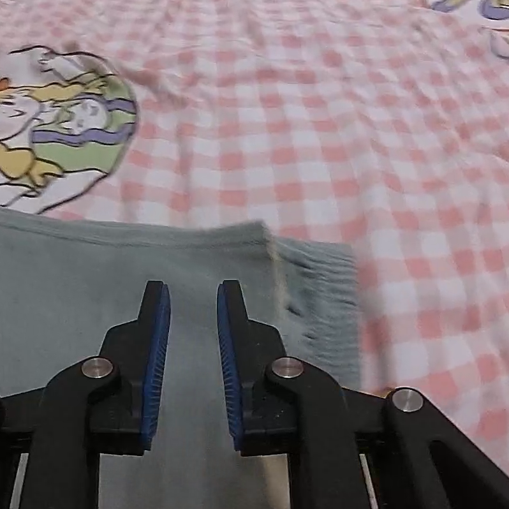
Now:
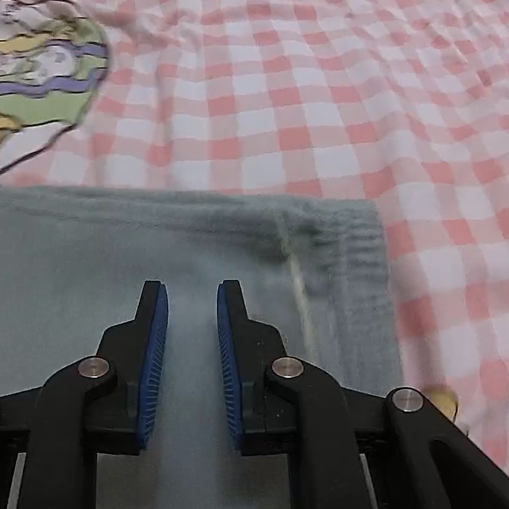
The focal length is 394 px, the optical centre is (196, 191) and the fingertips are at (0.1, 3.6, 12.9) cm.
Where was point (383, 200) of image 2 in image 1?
[357, 243]
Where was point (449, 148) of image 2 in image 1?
[419, 199]
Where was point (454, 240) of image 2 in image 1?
[414, 275]
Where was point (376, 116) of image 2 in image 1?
[358, 172]
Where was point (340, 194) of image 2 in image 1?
[323, 238]
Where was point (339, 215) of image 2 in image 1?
[320, 252]
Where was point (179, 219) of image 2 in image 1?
[186, 242]
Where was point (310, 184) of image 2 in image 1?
[299, 229]
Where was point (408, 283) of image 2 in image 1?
[371, 309]
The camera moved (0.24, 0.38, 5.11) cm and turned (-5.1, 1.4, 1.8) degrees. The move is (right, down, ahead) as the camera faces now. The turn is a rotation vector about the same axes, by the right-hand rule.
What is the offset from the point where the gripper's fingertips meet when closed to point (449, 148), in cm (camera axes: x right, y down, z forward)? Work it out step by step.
Same point in image 1: (419, 199)
Lens distortion: too large to triangulate
Depth ≈ 18.4 cm
Right of the camera ≈ 14.0 cm
Down from the camera ≈ -2.4 cm
Offset = (right, down, depth) - fingertips = (14.0, -2.4, 18.4) - (0.1, 3.6, 12.9) = (13.9, -6.0, 5.5) cm
Would closing now pinch that exact spot? no
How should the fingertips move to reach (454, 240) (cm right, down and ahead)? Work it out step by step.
Same point in image 1: (414, 275)
Lens distortion: too large to triangulate
Depth ≈ 14.5 cm
Right of the camera ≈ 11.3 cm
Down from the camera ≈ 2.1 cm
Offset = (right, down, depth) - fingertips = (11.3, 2.1, 14.5) - (0.1, 3.6, 12.9) = (11.2, -1.5, 1.6) cm
Would closing now pinch that exact spot? no
